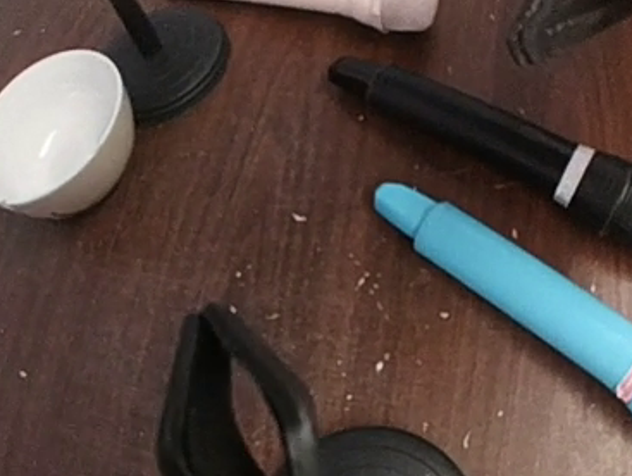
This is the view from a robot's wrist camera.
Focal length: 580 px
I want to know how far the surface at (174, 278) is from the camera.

0.347 meters

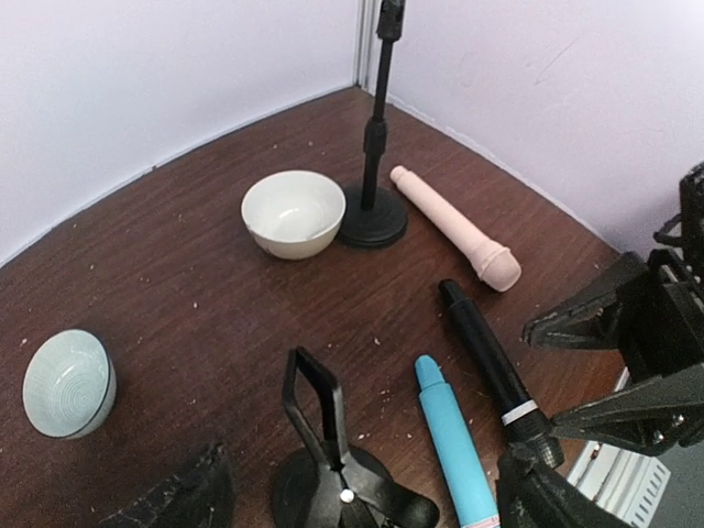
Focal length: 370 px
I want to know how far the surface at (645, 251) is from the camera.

0.516 meters

